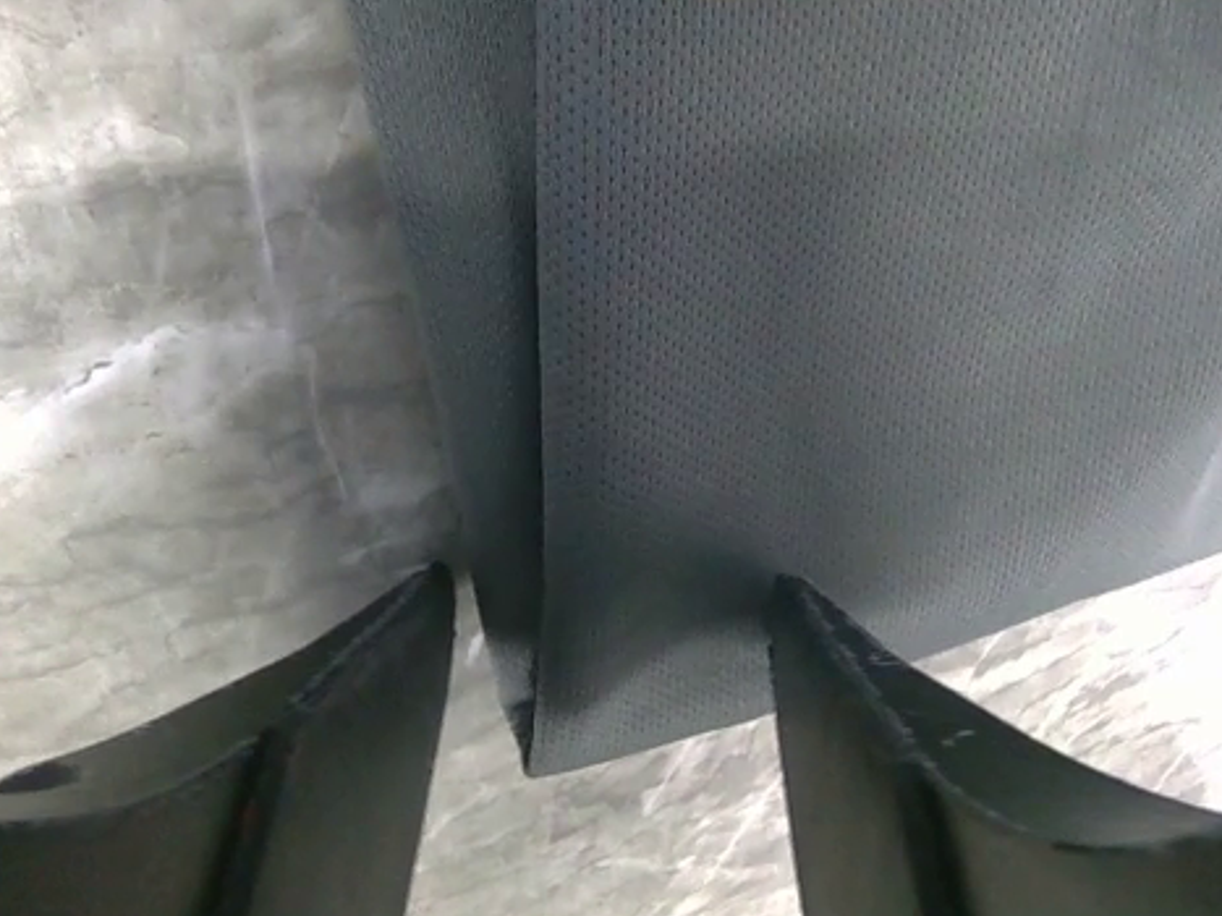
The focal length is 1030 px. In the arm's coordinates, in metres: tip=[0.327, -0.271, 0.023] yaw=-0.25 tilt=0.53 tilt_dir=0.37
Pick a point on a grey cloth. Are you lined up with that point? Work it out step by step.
Grey cloth: pixel (961, 231)
Going straight down, the gripper lands at: (607, 596)
Offset right in the image ≈ 0.049 m
Offset up in the image ≈ 0.050 m
Image right, in the arm's axes = (cos(yaw), sin(yaw)) = (cos(-0.25), sin(-0.25)) = (0.969, -0.247)
Image up, in the arm's axes = (-sin(yaw), cos(yaw)) = (0.247, 0.969)
Move = offset right · image right + offset up · image up = 0.049 · (0.969, -0.247) + 0.050 · (0.247, 0.969) = (0.060, 0.036) m
Target = tip + move = (0.327, -0.271) + (0.060, 0.036) = (0.387, -0.235) m
Length of the move = √(0.060² + 0.036²) = 0.070 m
Lined up (within 0.02 m)? 0.070 ≥ 0.02, so no
